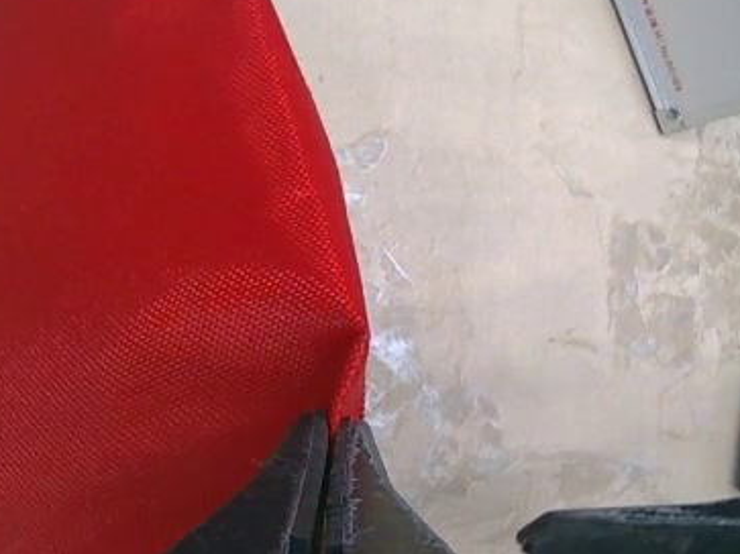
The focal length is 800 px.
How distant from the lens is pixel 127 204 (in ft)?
0.568

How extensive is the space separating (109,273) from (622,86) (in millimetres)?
354

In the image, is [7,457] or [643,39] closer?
[7,457]

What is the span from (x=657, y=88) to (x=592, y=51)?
0.148 feet

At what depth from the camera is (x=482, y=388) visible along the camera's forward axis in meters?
0.376

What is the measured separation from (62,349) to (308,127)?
72 mm

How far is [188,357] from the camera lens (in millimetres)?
156

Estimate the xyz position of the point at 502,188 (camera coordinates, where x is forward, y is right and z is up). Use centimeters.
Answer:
(39.3, 6.5, 4.3)

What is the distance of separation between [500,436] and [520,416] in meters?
0.016

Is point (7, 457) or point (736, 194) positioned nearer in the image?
point (7, 457)

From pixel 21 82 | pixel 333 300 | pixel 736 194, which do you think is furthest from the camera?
pixel 736 194

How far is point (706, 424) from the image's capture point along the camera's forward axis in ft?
1.504

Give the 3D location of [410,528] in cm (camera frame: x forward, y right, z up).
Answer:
(9.1, 0.5, -2.9)

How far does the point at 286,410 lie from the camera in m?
0.149

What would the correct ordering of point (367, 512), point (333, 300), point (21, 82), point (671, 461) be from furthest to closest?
point (671, 461), point (21, 82), point (333, 300), point (367, 512)

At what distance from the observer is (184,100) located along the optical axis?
0.575 feet

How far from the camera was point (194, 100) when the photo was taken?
0.175 meters

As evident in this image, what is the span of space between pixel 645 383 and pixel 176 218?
33.8 cm

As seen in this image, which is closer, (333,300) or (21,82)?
(333,300)

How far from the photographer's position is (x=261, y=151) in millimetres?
166

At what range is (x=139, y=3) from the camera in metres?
0.187

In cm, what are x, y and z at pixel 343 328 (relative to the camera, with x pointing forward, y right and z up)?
(14.9, -0.5, -1.0)

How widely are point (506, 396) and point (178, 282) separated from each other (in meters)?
0.254
